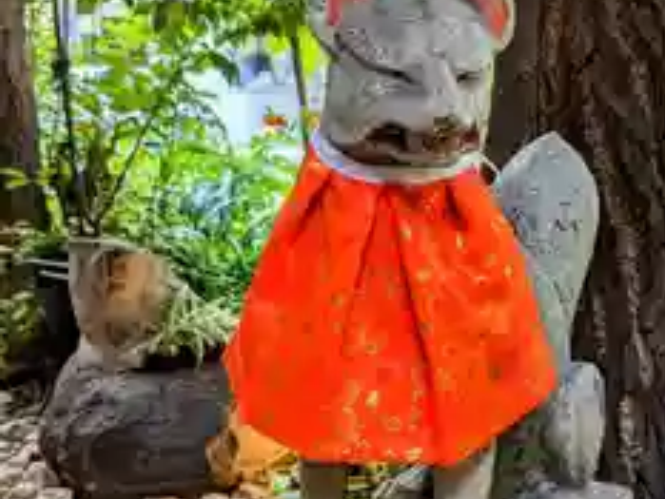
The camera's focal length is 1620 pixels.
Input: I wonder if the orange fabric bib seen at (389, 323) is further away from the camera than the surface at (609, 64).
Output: No
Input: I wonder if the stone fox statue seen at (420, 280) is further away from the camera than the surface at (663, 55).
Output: No
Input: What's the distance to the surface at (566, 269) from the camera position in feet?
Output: Approximately 4.3 ft
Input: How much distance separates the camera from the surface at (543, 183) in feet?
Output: Approximately 4.3 ft
